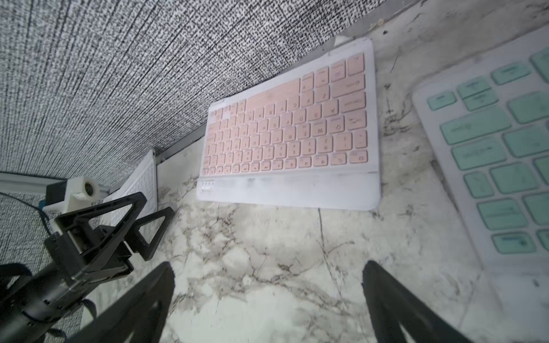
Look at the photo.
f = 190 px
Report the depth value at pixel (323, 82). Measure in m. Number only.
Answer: 0.208
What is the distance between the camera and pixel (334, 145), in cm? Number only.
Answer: 18.7
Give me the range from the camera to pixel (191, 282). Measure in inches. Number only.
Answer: 11.1
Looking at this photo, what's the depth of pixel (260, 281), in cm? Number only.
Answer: 21.0
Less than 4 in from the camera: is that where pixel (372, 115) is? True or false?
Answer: false
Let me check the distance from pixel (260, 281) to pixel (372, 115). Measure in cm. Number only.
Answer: 19.3
